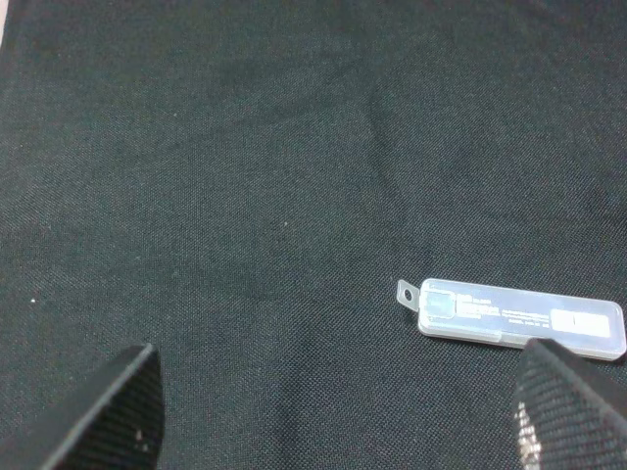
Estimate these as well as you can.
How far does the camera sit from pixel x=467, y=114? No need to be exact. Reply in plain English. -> Its depth is about 19 inches.
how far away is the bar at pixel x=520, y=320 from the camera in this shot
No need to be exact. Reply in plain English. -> About 15 inches from the camera.
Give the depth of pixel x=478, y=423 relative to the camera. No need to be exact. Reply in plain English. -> The camera is 14 inches from pixel x=478, y=423.
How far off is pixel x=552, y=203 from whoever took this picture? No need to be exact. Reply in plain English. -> Close to 17 inches.
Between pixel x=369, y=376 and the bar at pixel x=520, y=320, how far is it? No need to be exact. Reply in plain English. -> Around 4 inches, point to point.
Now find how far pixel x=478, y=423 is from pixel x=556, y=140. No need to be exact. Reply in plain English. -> 9 inches or so.
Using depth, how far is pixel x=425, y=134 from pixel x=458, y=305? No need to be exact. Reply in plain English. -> It comes to 6 inches.
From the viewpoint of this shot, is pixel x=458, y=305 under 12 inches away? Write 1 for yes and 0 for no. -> 0
